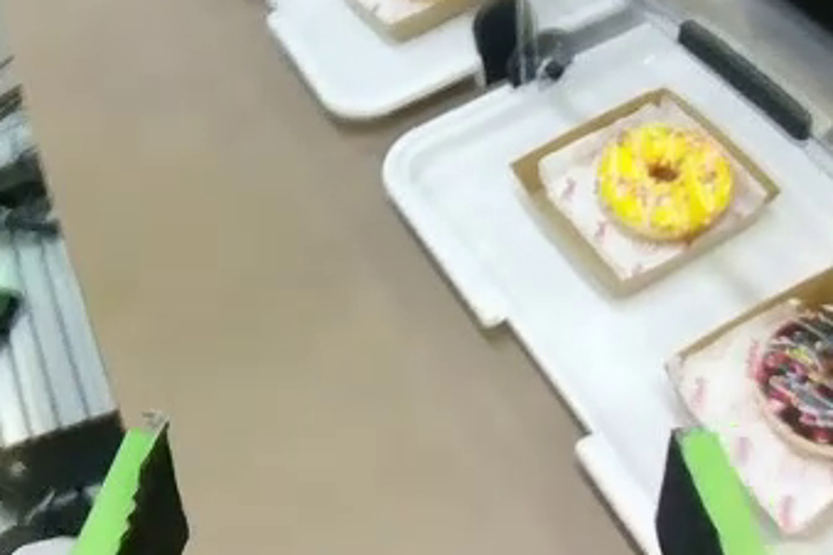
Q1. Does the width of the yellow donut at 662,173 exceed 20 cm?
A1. no

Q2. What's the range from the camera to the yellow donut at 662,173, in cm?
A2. 60 cm

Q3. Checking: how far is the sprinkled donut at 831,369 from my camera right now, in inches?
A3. 18 in

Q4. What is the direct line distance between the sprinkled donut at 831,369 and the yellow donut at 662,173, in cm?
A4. 19 cm

